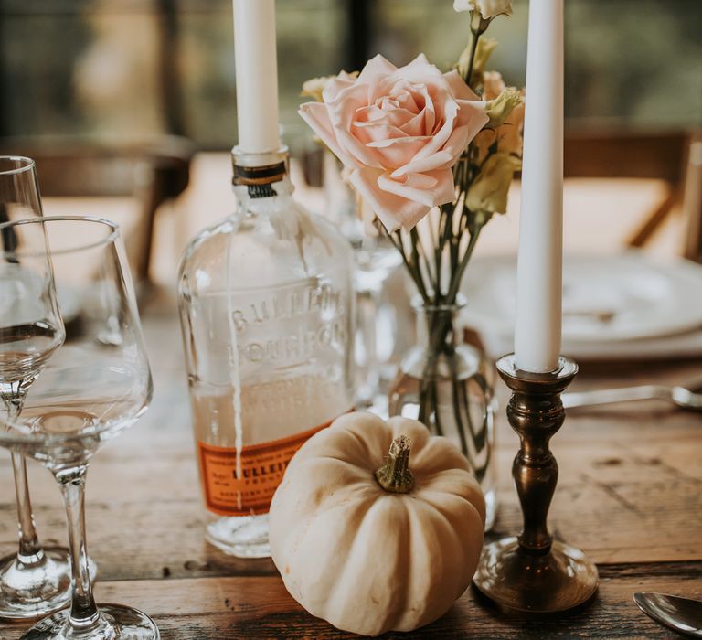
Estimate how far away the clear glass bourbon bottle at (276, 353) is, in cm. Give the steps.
Edges: (235, 154), (263, 557)
Physical span ≈ 35.1 cm
Span in pixels = √((263 − 235)² + (557 − 154)²) = 404 px
Focal length ≈ 890 px
Depth = focal length × physical span / span in pixels = 890 × 35.1 / 404 = 77.3 cm
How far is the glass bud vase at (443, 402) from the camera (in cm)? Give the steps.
Edges: (418, 304), (486, 531)
Physical span ≈ 20.7 cm
Span in pixels = √((486 − 418)² + (531 − 304)²) = 237 px
Depth = focal length × physical span / span in pixels = 890 × 20.7 / 237 = 77.7 cm
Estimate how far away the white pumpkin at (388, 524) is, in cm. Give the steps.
Edges: (369, 412), (369, 636)
Physical span ≈ 15.5 cm
Span in pixels = 636 − 412 = 224 px
Depth = focal length × physical span / span in pixels = 890 × 15.5 / 224 = 61.6 cm
